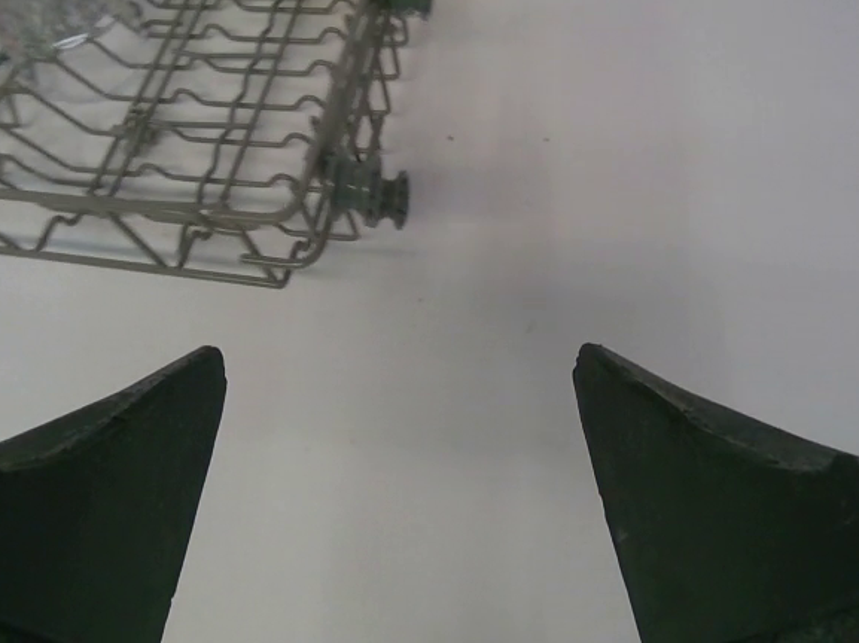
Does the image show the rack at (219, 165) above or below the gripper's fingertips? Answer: above
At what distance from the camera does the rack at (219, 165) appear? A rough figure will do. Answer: 34cm
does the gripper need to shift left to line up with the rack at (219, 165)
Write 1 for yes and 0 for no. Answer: 1
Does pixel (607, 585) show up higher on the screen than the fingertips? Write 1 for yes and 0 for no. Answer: 0
